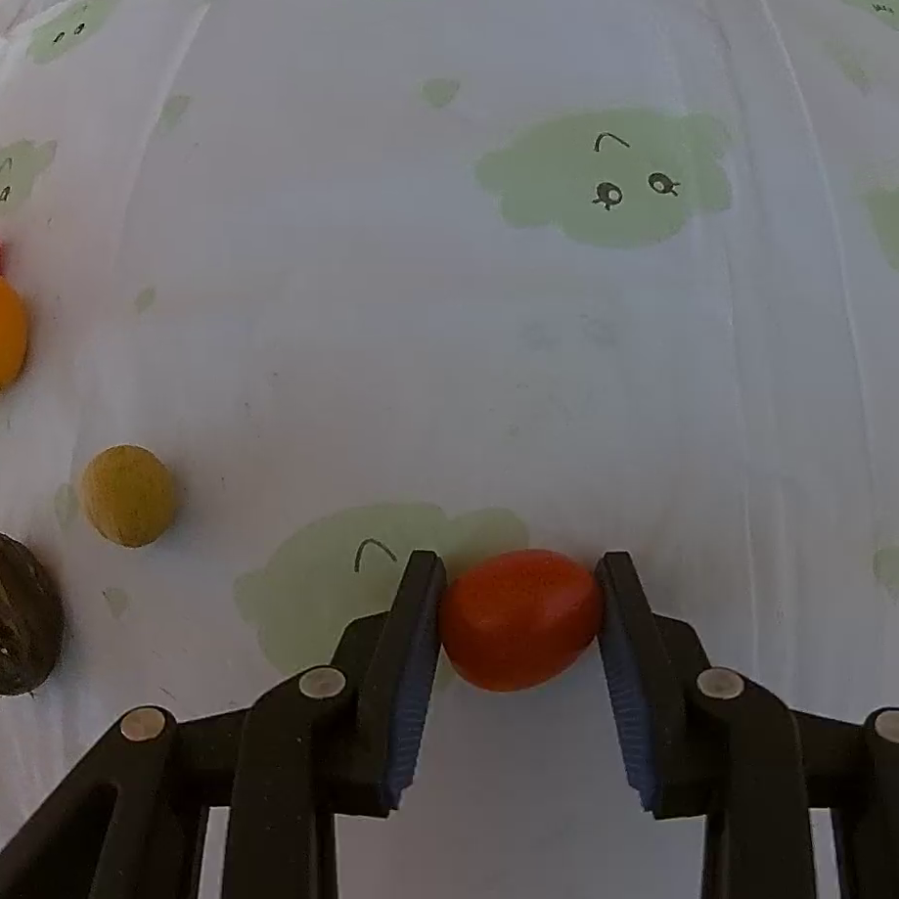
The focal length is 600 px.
**Should the operator aim the camera further left or right to push the yellow fruit at (125, 487) out of the frame sooner?
A) right
B) left**
A

**Should a planner that only sees the left half of the picture be able to grasp the yellow fruit at (125, 487)?
A) no
B) yes**
B

